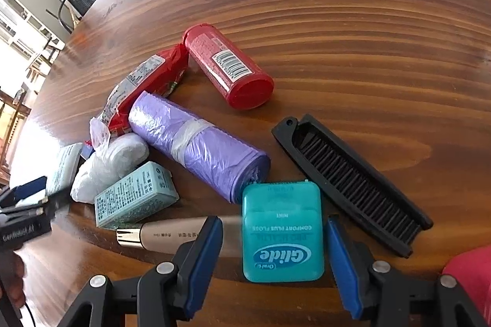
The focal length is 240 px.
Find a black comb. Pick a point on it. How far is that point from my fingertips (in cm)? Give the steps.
Where the fingertips would meet: at (274, 225), depth ≈ 12.9 cm
Black comb: at (350, 184), depth ≈ 11.7 cm
Forward = object depth - fingertip depth = 11.7 - 12.9 = -1.2 cm
Right of the fingertips ≈ 3.8 cm
Down from the fingertips ≈ -2.4 cm
Distance = √(forward² + right² + down²) = √((-1.2)² + 3.8² + (-2.4)²) = 4.7 cm
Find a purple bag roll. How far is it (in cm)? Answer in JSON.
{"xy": [202, 147], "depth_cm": 12.5}
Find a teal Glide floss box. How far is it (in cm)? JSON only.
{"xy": [283, 233], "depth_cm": 10.7}
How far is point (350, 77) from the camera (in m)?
0.15
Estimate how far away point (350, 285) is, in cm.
7.2
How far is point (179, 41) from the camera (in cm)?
21.3
